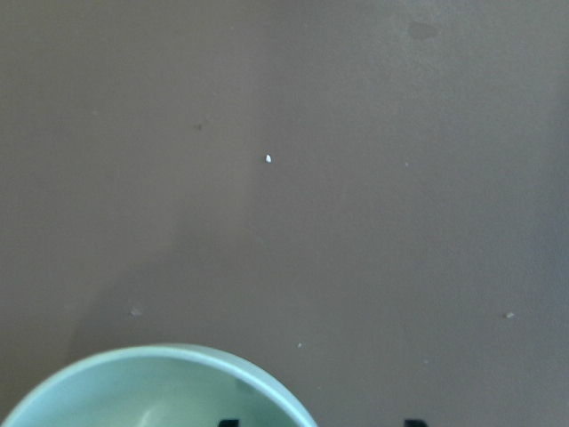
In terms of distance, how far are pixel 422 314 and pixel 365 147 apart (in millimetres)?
79

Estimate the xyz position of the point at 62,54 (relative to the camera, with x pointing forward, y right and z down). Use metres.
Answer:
(0.206, -0.112, -0.079)

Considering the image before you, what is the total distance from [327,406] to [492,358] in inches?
2.94

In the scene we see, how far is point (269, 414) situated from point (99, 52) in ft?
0.626

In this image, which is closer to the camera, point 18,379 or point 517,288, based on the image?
point 517,288

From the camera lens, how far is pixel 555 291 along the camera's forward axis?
0.577 ft

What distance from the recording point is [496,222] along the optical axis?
0.591ft

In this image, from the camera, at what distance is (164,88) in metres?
0.200

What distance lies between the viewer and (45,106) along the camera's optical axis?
20.6cm

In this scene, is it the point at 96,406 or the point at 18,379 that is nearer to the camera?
the point at 96,406

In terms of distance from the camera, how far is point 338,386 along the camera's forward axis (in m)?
0.183

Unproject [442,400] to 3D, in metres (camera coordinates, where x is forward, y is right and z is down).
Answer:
(0.178, 0.068, 0.082)

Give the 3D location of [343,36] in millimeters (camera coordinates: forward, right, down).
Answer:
(192, 27, -82)

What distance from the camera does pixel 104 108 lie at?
20.2cm

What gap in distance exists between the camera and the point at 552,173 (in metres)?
0.179

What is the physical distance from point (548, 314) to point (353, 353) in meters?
0.085

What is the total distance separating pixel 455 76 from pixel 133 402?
0.205 m

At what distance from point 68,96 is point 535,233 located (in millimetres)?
229

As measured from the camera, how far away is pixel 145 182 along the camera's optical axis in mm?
198

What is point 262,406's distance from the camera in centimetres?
18.3
